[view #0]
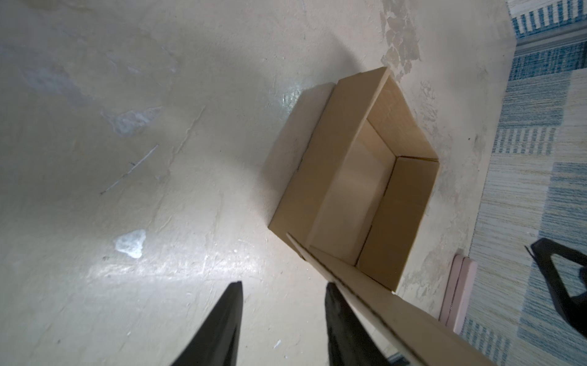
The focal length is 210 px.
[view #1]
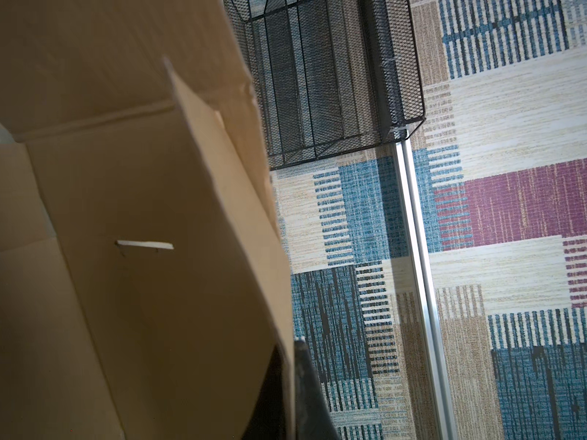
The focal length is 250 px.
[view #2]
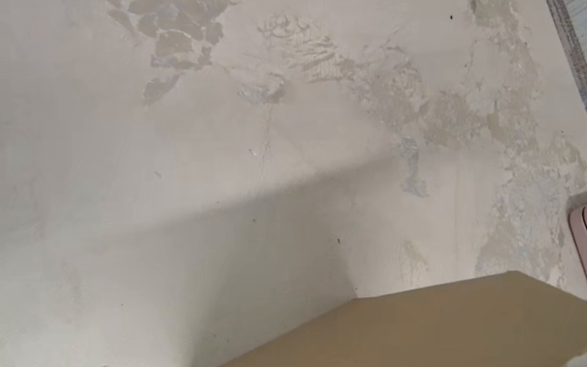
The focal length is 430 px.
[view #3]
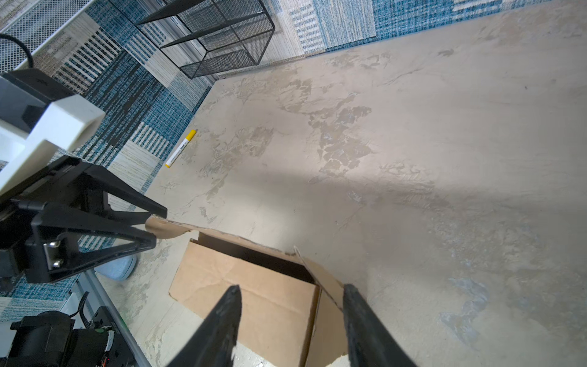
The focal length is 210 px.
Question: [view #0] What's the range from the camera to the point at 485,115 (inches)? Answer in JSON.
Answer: {"result_in": 19.6}

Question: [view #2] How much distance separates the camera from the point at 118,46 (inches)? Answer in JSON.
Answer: {"result_in": 12.7}

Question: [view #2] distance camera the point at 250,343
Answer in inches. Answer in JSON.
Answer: {"result_in": 11.9}

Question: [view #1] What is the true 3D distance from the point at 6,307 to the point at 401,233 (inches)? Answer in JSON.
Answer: {"result_in": 23.0}

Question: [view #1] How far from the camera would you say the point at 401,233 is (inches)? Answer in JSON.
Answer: {"result_in": 22.0}

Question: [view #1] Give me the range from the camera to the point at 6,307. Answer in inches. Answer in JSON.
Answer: {"result_in": 5.0}

